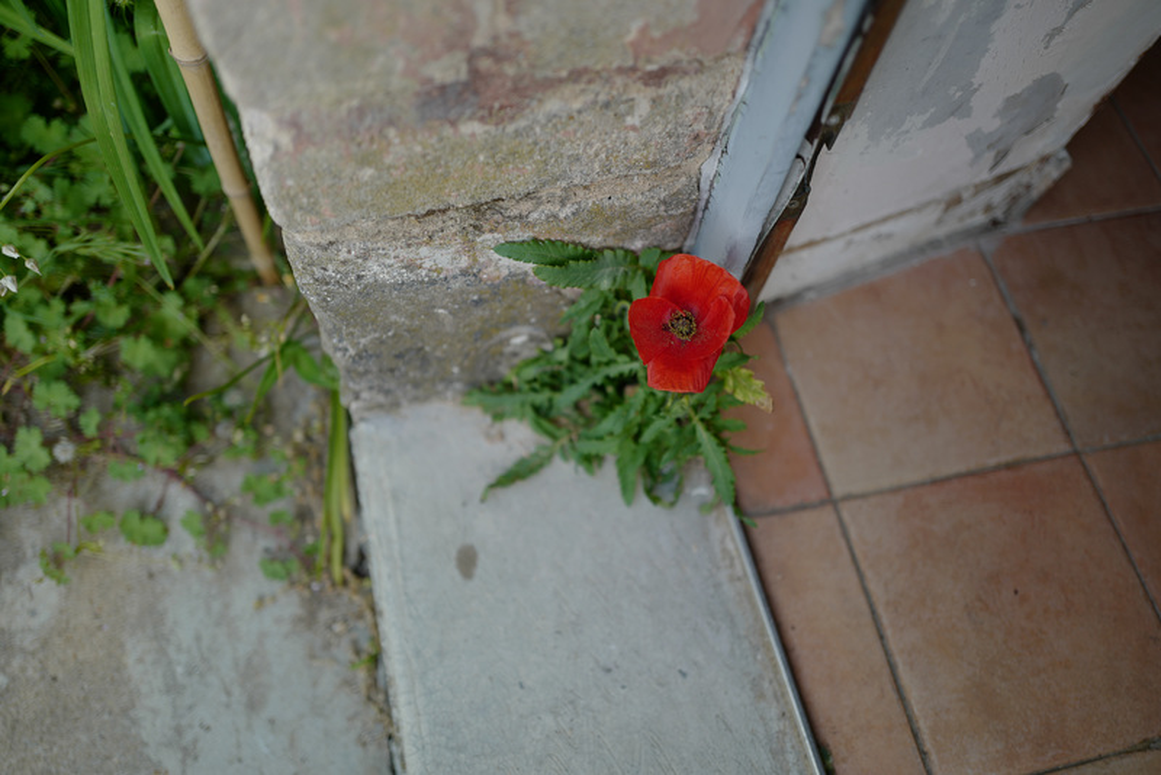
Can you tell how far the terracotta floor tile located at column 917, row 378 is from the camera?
Somewhere near 0.810 m.
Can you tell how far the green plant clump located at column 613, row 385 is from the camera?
Somewhere near 0.744 m.
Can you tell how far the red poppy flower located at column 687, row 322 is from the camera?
Somewhere near 0.593 m.
